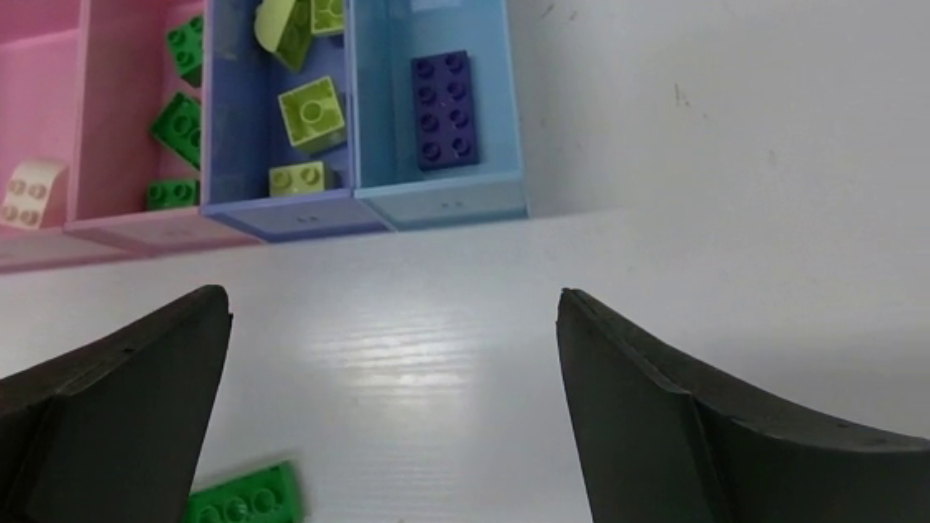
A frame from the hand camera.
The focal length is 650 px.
If the image is read out row by row starting from the top, is the green brick at (252, 507) reached before the purple brick at (445, 134)?
No

After applying np.flipud to the image, which would appear lower, the green brick at (252, 507) or the purple brick at (445, 134)?
The purple brick

Two claims: the purple brick at (445, 134) is to the left of the green brick at (252, 507), or the purple brick at (445, 134) is to the right of the green brick at (252, 507), from the camera's view. Which direction appears in the true claim: left or right?
Right

In a mirror-image copy of this photo, is the purple brick at (445, 134) to the right or left of the green brick at (252, 507)?
Left

